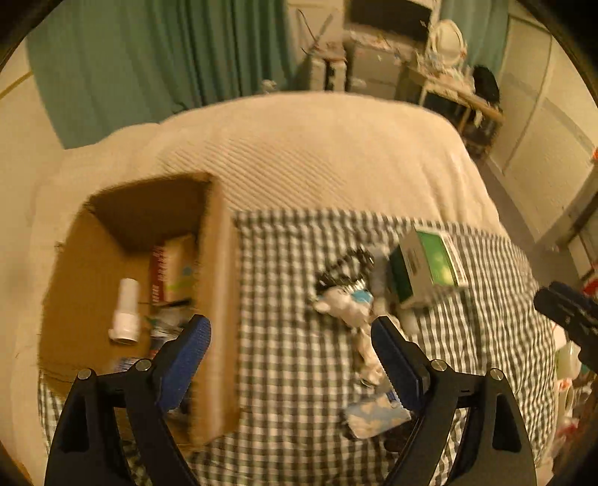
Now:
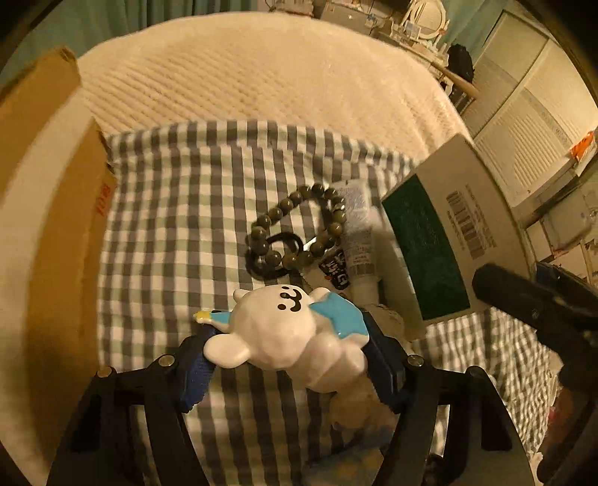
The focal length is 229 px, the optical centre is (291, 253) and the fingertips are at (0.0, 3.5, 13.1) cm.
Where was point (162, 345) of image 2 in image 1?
[275, 334]
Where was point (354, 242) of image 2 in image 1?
[376, 280]
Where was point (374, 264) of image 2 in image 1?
[388, 292]
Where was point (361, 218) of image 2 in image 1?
[382, 266]
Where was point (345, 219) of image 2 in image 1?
[373, 268]
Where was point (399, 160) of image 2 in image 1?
[410, 225]
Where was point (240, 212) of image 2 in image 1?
[315, 265]
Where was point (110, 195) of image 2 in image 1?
[234, 252]
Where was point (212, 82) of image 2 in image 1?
[289, 177]
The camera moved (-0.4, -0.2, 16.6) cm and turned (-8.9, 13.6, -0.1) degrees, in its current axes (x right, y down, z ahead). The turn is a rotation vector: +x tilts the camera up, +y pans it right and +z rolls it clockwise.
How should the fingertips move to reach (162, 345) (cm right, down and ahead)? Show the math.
Same point in image 1: (275, 334)
Lens distortion: too large to triangulate
Depth: about 13.7 cm
Right of the camera: about -9.4 cm
Down from the camera: about 6.7 cm
From the fingertips = (right, down, depth) - fingertips = (-9.4, 6.7, 13.7) - (0.0, 3.5, 13.1) = (-9.4, 3.2, 0.6) cm
Between the fingers? no
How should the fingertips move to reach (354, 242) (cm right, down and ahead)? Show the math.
Same point in image 1: (376, 280)
Lens distortion: too large to triangulate
Depth: about 18.7 cm
Right of the camera: about 5.3 cm
Down from the camera: about -0.9 cm
From the fingertips = (right, down, depth) - fingertips = (5.3, -0.9, 18.7) - (0.0, 3.5, 13.1) = (5.3, -4.4, 5.6) cm
Between the fingers? no
